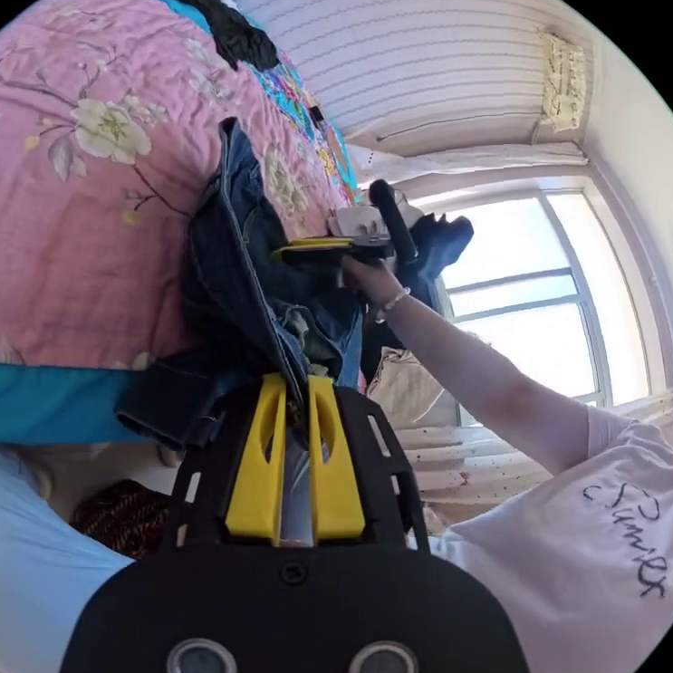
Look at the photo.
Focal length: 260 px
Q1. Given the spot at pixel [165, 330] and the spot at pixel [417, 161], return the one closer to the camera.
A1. the spot at pixel [165, 330]

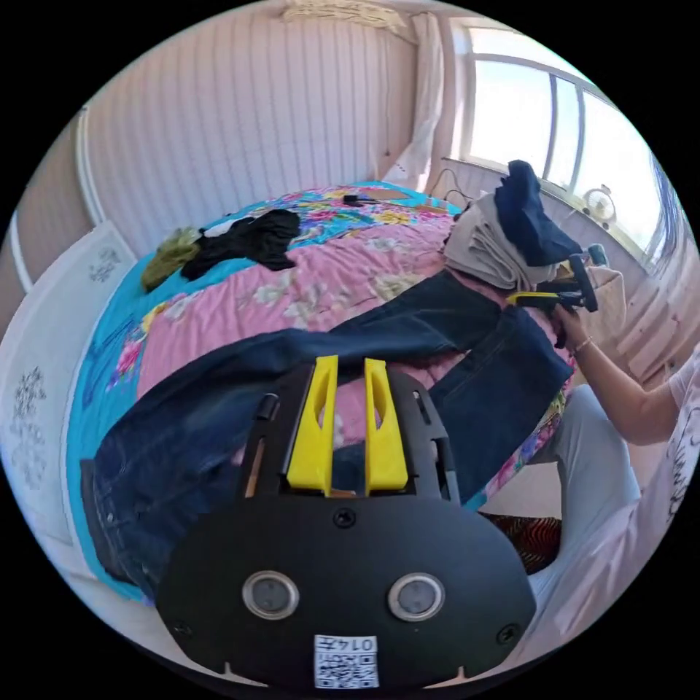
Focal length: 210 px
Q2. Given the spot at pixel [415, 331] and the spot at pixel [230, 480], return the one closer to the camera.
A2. the spot at pixel [230, 480]

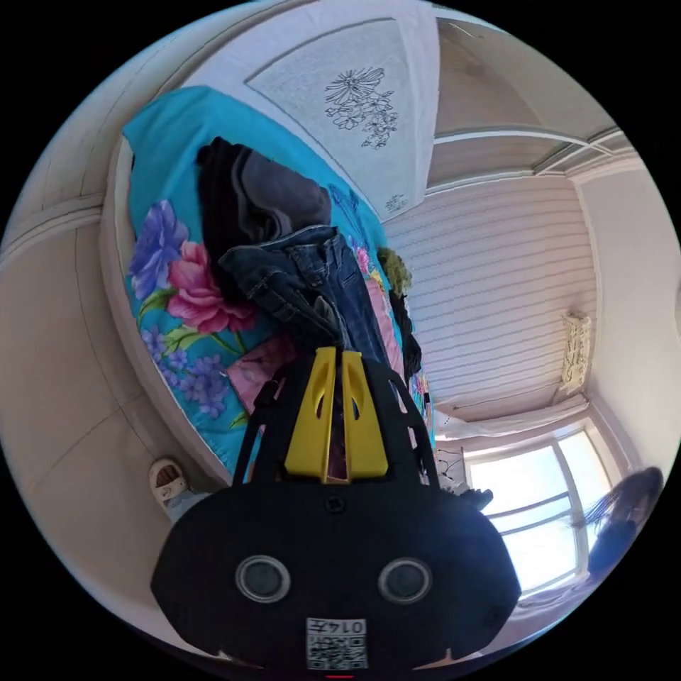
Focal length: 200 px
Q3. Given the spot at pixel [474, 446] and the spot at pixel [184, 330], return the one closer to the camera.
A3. the spot at pixel [184, 330]

